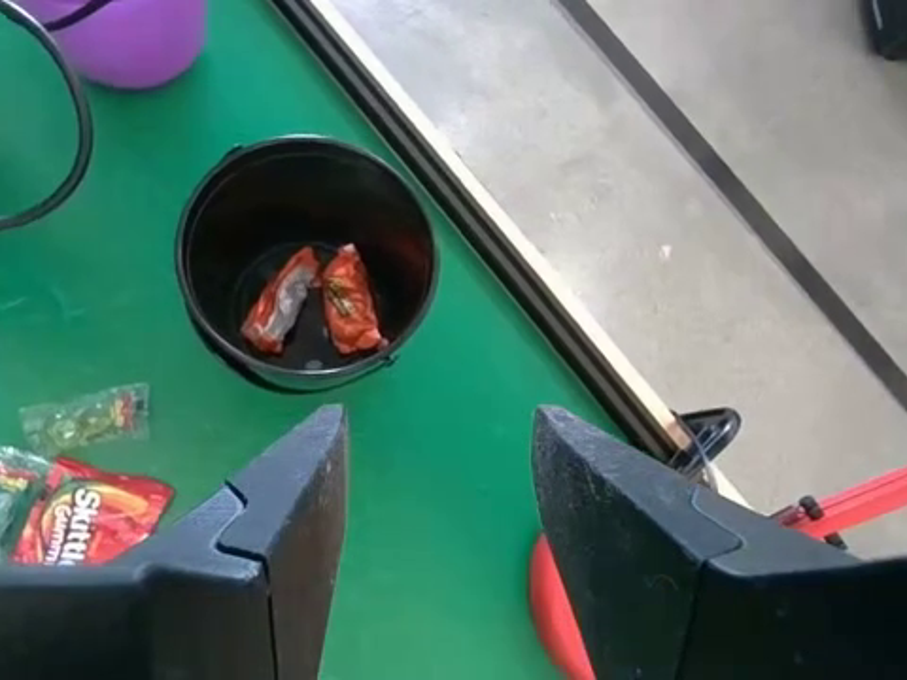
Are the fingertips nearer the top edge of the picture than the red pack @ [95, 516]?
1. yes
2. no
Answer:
1. yes
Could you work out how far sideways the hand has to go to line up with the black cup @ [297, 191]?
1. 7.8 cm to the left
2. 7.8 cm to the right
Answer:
1. 7.8 cm to the left
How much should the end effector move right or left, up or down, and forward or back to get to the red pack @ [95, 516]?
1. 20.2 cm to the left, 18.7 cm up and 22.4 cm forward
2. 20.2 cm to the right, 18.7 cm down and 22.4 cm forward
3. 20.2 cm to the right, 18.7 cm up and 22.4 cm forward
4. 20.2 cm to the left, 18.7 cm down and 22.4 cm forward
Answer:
4. 20.2 cm to the left, 18.7 cm down and 22.4 cm forward
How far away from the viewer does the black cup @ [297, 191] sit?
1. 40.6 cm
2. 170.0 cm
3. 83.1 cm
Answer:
1. 40.6 cm
